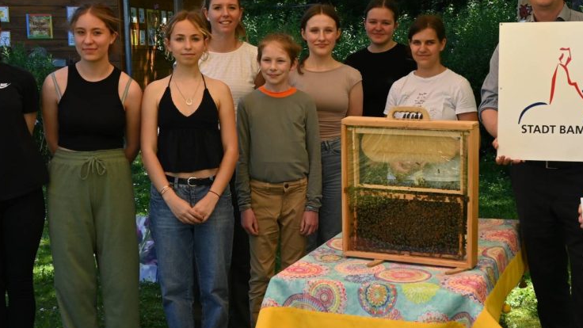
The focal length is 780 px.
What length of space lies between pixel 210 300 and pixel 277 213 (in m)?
0.56

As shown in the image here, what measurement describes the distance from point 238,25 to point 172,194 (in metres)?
1.09

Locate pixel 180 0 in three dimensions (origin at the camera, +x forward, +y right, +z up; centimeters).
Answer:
(563, -77, 115)

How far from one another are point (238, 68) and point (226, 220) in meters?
0.88

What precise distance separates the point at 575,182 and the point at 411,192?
29.4 inches

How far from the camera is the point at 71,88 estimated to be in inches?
153

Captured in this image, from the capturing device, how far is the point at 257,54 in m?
4.23

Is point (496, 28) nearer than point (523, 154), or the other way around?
point (523, 154)

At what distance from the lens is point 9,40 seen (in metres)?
13.4

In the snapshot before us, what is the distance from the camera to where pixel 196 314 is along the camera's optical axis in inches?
199

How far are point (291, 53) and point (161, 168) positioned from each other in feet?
2.82

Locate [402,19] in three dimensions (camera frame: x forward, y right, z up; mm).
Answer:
(14833, 2110, 2740)

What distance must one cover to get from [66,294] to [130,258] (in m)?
0.36

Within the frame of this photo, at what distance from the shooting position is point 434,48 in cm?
384

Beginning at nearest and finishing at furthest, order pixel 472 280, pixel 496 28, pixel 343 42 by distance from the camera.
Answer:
pixel 472 280
pixel 496 28
pixel 343 42

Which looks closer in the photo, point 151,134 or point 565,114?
point 565,114

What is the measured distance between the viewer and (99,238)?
13.2ft

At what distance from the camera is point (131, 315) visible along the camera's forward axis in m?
4.11

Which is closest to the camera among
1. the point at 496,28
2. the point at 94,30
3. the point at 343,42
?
the point at 94,30

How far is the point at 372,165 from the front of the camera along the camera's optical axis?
3170 millimetres

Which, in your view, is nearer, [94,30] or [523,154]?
[523,154]

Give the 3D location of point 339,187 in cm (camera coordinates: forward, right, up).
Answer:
(418, 26, -12)

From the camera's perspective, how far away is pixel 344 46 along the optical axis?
39.9 feet
